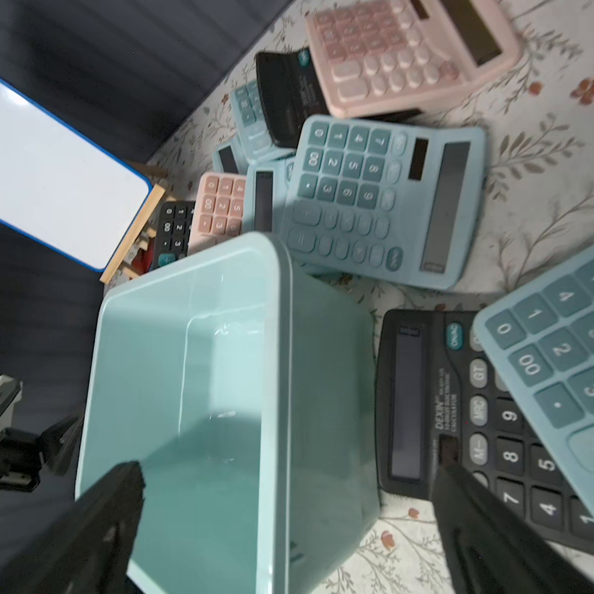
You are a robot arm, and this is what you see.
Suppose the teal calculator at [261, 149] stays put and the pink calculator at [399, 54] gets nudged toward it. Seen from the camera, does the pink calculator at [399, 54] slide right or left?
left

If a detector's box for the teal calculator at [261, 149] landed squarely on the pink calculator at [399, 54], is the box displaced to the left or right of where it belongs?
right

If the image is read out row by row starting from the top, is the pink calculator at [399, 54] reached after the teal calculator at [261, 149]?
no

